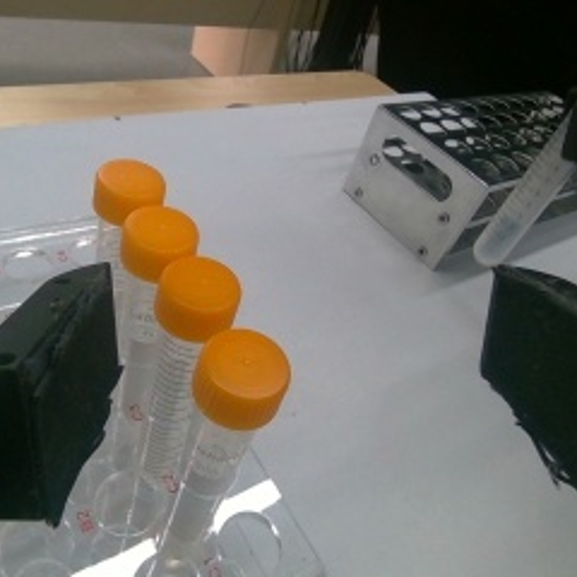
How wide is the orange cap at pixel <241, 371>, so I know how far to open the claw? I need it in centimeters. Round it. About 2 centimeters, judging by the image.
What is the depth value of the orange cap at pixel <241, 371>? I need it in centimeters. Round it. Roughly 11 centimeters from the viewpoint.
